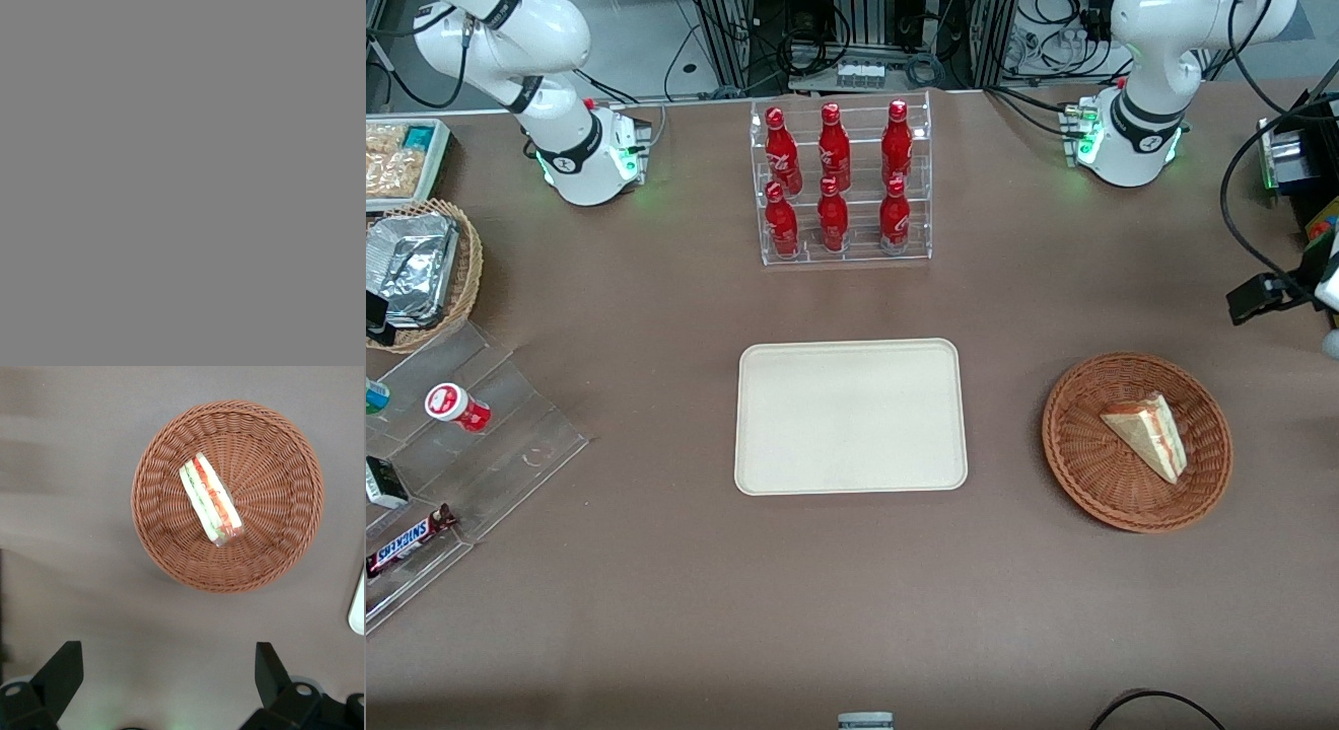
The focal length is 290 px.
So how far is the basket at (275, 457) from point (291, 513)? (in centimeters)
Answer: 9.5 cm
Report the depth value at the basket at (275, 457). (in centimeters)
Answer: 46.5 cm
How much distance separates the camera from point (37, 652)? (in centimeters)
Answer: 61.0 cm
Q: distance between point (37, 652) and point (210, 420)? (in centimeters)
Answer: 55.5 cm
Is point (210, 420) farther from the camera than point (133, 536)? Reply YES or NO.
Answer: NO
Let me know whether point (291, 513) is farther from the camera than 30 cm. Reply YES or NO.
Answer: YES
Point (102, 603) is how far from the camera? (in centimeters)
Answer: 57.0 cm
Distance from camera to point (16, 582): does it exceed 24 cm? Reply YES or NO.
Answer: YES
